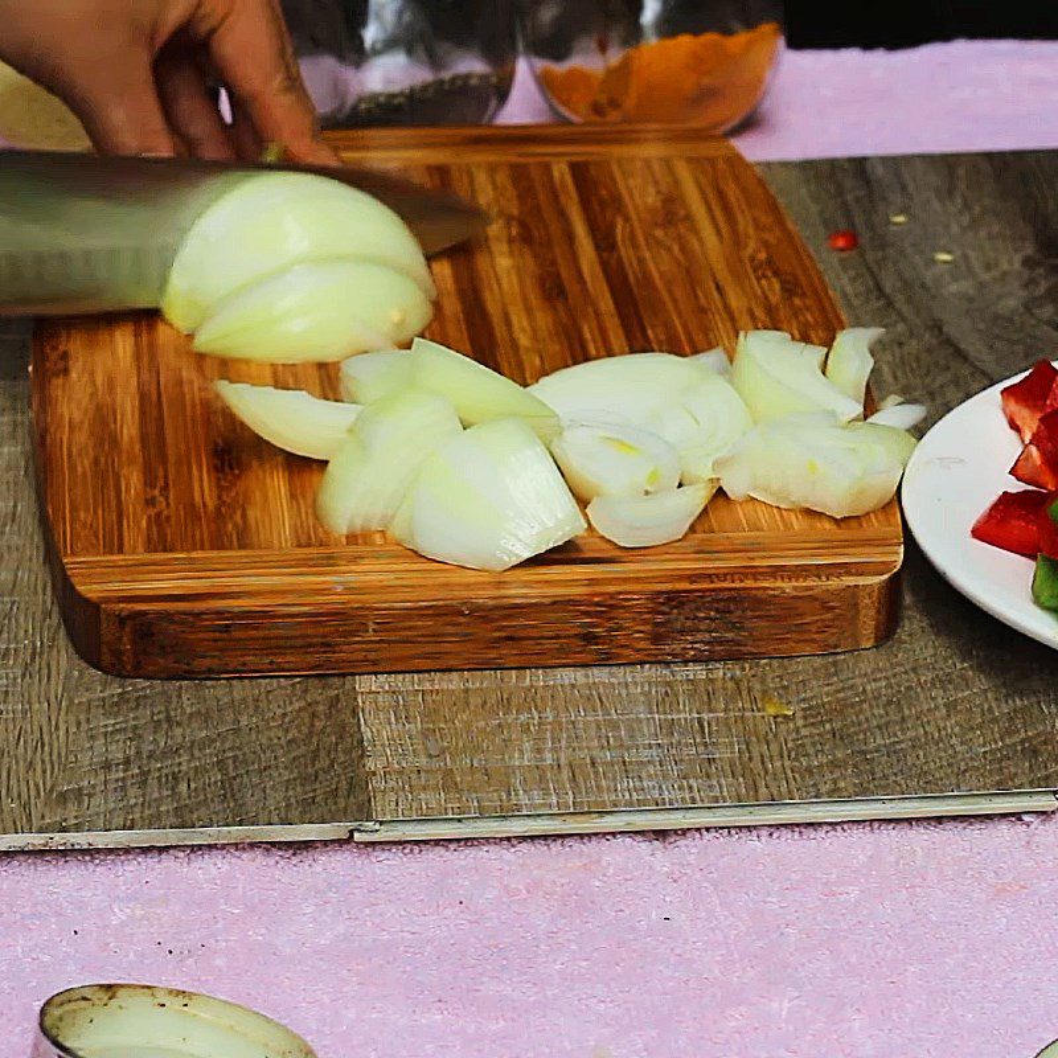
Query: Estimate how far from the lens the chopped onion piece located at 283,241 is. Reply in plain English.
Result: Roughly 80.8 cm from the viewpoint.
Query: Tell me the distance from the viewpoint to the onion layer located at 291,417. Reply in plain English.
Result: 76.2 cm or so.
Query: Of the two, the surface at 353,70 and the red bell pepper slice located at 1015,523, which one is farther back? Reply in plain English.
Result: The surface at 353,70, it's more distant.
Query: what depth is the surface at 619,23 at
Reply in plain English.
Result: Roughly 98.6 cm from the viewpoint.
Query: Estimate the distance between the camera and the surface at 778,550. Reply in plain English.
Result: 74.4 cm.
